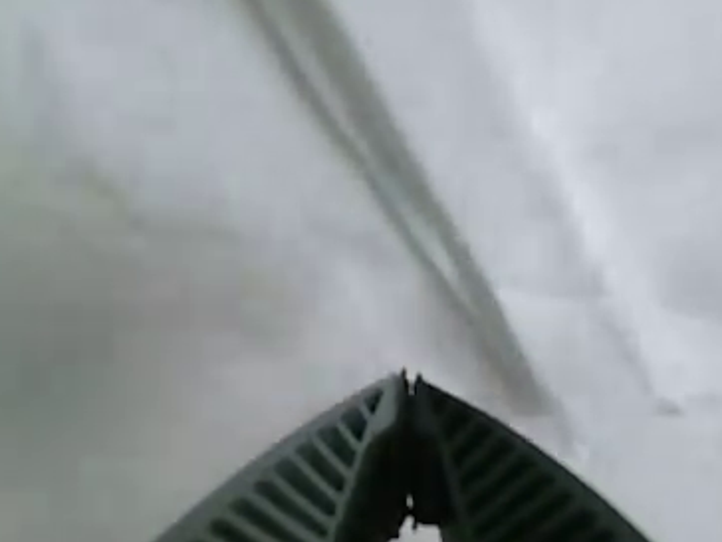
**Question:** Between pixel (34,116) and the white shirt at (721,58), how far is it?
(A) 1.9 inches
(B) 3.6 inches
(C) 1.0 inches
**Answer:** B

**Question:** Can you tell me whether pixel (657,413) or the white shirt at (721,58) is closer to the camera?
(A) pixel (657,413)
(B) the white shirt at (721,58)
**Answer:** B

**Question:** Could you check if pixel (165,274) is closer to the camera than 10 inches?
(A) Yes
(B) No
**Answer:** A

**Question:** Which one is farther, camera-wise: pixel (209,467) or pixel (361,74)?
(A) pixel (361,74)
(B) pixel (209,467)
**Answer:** B

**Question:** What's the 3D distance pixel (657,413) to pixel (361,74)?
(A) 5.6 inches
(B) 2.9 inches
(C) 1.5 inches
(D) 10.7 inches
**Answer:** B

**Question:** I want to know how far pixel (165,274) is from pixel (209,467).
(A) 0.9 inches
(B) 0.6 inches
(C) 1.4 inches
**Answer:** C

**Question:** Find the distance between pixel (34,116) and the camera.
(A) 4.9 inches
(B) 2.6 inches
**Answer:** A

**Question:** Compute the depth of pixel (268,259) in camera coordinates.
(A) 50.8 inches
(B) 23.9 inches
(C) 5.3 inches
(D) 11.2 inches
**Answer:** C

